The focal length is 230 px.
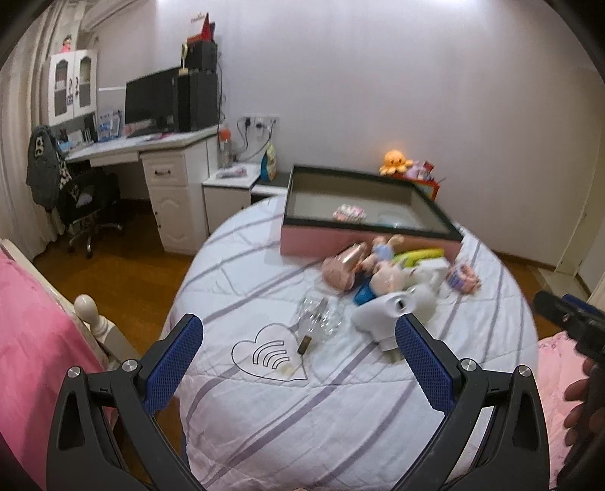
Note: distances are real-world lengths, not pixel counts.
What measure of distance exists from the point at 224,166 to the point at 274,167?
0.330m

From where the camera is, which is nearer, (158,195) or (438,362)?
(438,362)

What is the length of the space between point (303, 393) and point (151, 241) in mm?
1654

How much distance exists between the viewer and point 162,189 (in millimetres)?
1093

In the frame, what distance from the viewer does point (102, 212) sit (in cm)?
137.9

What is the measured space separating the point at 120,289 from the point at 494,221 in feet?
9.102

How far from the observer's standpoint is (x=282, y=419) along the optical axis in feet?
0.477

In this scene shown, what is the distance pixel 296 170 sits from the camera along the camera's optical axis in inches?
18.60

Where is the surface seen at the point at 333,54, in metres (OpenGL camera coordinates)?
(0.219, 1.159, -1.028)

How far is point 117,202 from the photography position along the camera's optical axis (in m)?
1.479

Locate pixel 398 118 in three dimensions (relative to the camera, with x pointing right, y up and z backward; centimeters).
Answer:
(63.8, 81.4, -120.3)

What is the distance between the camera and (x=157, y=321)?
94.5 centimetres

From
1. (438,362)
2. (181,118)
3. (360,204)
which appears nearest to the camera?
(438,362)

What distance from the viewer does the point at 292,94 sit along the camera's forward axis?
1.211m

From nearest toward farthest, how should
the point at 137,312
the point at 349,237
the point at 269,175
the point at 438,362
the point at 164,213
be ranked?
the point at 438,362 → the point at 349,237 → the point at 137,312 → the point at 164,213 → the point at 269,175

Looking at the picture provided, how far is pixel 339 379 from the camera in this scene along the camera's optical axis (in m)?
0.177

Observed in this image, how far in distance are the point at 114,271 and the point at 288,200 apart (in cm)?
142.9

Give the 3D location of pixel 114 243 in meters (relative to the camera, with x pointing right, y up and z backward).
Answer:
(-1.376, 0.039, -1.366)

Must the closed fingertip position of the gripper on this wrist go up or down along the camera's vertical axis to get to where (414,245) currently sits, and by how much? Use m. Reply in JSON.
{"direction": "up", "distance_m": 0.039}

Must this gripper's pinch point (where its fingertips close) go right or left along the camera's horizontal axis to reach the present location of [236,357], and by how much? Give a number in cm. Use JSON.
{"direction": "left", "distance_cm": 5.4}

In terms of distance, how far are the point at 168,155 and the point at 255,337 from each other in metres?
1.126

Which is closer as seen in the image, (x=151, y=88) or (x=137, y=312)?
(x=137, y=312)

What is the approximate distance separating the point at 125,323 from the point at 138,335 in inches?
4.70

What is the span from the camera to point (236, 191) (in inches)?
48.41

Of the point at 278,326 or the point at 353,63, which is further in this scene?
the point at 353,63

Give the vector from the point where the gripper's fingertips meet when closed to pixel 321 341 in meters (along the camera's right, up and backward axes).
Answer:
(0.023, -0.054, -0.079)

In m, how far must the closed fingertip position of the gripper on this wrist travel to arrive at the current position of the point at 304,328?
0.100
